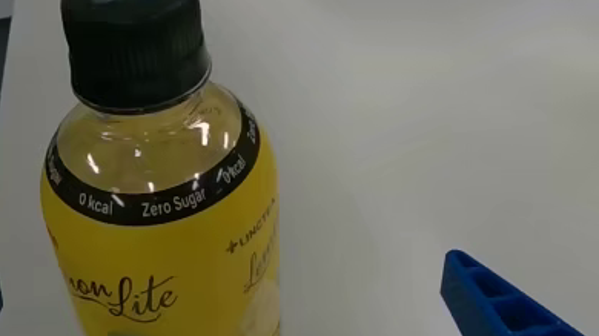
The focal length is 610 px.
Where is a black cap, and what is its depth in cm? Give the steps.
Location: (122, 36)
Opposite edges: (69, 46), (200, 26)
Apparent size = sqrt((200 - 69)^2 + (46 - 26)^2) = 133 px
True size: about 2.8 cm
Depth = focal length * true size / apparent size = 610 * 2.8 / 133 = 12.8 cm
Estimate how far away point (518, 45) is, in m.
0.469
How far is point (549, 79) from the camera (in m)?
0.434
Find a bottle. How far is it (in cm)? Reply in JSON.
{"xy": [162, 215], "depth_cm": 13.5}
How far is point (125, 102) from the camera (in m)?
0.129
